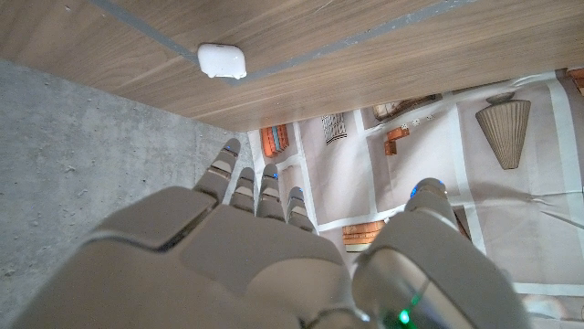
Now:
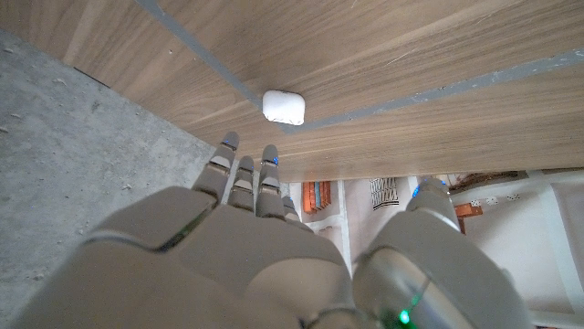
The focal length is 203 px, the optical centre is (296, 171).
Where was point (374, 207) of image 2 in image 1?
[327, 142]
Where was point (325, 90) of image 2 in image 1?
[261, 39]
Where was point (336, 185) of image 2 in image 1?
[292, 126]
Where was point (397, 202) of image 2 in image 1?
[345, 135]
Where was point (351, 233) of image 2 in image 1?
[310, 167]
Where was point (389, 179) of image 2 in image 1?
[337, 115]
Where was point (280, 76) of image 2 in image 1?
[211, 29]
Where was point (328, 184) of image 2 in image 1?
[285, 126]
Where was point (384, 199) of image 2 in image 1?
[335, 134]
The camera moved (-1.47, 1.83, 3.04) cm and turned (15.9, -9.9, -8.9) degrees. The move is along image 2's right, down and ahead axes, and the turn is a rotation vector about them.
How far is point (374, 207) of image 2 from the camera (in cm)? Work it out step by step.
Match in image 1: (327, 142)
Lens distortion: small
Without the rotation = (327, 142) rotated by (-15.9, 9.9, 8.9) degrees = (364, 207)
Parallax in x = 364 − 374 = -10 px
Pixels from centre = 364 − 296 = 68 px
Depth = (focal length × move right − pixels from centre × move ahead) ÷ parallax = (203 × (-1.47) − 68 × 3.04) ÷ (-10) = (-298.41 − 206.72) ÷ (-10) = -505.13 ÷ (-10) = 50.5 cm
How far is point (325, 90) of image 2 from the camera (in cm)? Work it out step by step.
Match in image 1: (261, 39)
Lens distortion: small, but non-square pixels can throw off triangulation
Depth ≈ 26.1 cm
